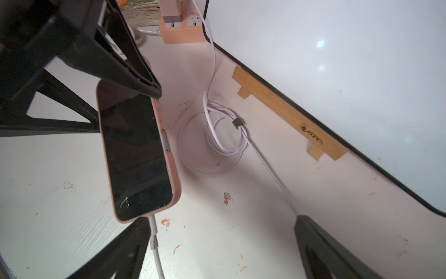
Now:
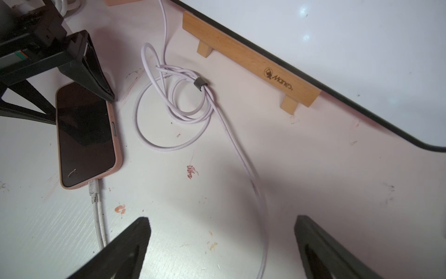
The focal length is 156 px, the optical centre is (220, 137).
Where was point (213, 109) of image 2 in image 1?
[247, 146]
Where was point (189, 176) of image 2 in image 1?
[225, 202]
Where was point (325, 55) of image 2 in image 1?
[353, 122]
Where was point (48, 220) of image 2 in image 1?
[105, 222]
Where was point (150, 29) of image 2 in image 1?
[198, 68]
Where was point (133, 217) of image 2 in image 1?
[176, 231]
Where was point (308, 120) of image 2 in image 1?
[331, 167]
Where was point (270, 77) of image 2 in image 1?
[303, 130]
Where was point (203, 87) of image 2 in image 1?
[240, 127]
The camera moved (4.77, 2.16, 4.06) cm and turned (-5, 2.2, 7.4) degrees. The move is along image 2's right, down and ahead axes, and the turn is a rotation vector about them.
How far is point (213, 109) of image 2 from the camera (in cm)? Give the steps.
Match in image 1: (247, 146)
Lens distortion: small
Corrected for the turn = (247, 146) rotated by (5, -2.2, -7.4) degrees = (241, 129)
Parallax in x = 241 - 213 = 28 px
Pixels from centre = 241 - 220 = 21 px
Depth = (focal length × move right - pixels from centre × move ahead) / parallax = (156 × 4.77 - 21 × 4.06) / 28 = (744.12 - 85.26) / 28 = 658.86 / 28 = 23.5 cm
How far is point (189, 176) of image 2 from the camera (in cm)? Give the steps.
Match in image 1: (225, 202)
Lens distortion: small
Corrected for the turn = (225, 202) rotated by (5, -2.2, -7.4) degrees = (226, 186)
Parallax in x = 226 - 189 = 37 px
Pixels from centre = 226 - 220 = 6 px
Depth = (focal length × move right - pixels from centre × move ahead) / parallax = (156 × 4.77 - 6 × 4.06) / 37 = (744.12 - 24.36) / 37 = 719.76 / 37 = 19.5 cm
